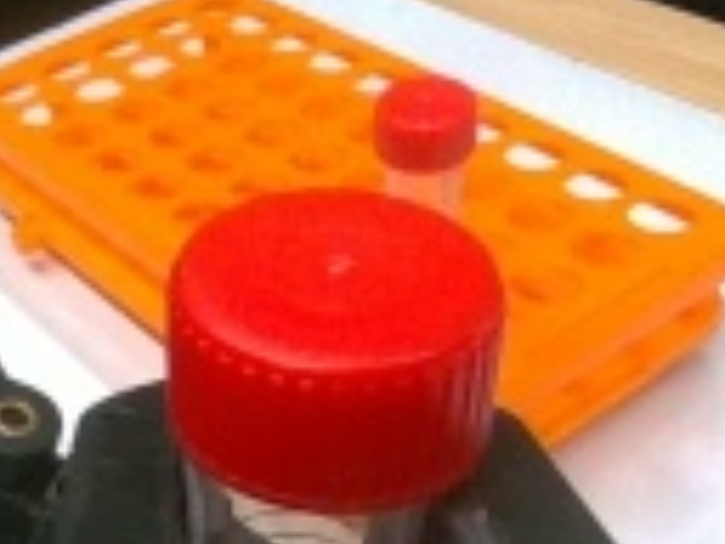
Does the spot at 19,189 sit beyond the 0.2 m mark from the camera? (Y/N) Y
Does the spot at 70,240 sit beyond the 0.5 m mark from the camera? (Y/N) N
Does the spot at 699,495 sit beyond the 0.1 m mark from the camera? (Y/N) Y
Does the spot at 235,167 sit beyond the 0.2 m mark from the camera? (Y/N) Y
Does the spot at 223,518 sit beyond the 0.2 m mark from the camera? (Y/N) N
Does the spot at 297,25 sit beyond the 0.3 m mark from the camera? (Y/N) Y
